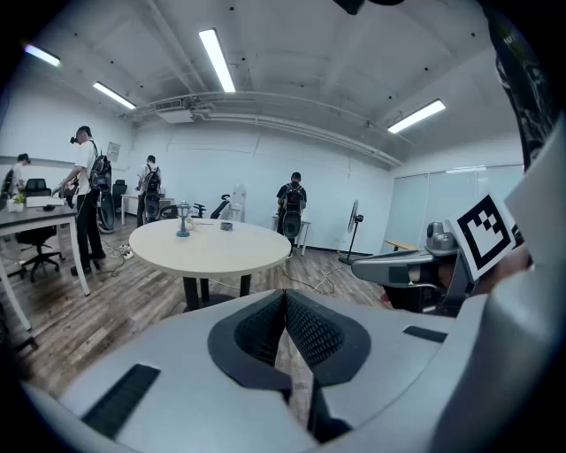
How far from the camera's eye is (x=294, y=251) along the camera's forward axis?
306.8cm

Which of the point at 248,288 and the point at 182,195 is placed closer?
the point at 248,288

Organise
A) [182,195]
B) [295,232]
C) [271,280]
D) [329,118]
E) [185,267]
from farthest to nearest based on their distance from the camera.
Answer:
[182,195] > [329,118] > [295,232] > [271,280] > [185,267]

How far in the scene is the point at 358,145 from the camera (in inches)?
108.35

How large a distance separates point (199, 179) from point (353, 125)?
4279mm

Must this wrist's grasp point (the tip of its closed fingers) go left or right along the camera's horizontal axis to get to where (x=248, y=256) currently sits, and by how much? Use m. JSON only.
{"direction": "left", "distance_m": 0.164}

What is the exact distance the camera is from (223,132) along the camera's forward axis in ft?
9.728

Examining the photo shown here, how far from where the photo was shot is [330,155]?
126.59 inches

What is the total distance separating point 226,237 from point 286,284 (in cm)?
122.4

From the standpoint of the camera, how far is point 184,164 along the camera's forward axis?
3.005 m

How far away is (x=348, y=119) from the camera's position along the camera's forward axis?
2483mm

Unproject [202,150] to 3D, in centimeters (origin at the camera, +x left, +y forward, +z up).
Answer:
(211.9, 299.7, 201.4)

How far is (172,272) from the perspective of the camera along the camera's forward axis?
1.179 feet

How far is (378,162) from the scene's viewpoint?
10.760 ft

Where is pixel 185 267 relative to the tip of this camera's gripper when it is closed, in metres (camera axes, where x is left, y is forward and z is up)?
(0.338, 0.277, -0.088)

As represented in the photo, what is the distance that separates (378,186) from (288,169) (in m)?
2.678

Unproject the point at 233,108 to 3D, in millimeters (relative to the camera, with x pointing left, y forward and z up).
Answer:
(1241, 2612, 2965)

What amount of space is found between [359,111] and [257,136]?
257.6 cm

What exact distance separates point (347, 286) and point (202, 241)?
2.071 meters

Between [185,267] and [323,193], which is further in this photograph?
[323,193]

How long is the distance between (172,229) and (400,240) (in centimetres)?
428.8

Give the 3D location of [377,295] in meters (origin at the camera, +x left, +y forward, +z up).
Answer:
(-1.453, 1.677, -1.059)

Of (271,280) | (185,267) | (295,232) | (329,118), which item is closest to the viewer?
(185,267)

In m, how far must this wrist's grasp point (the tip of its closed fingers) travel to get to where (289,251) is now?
0.643

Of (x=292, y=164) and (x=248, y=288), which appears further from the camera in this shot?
(x=292, y=164)

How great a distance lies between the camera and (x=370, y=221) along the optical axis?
135.88 inches

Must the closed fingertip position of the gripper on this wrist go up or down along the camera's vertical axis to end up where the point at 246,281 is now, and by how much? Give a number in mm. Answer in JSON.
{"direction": "down", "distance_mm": 382}
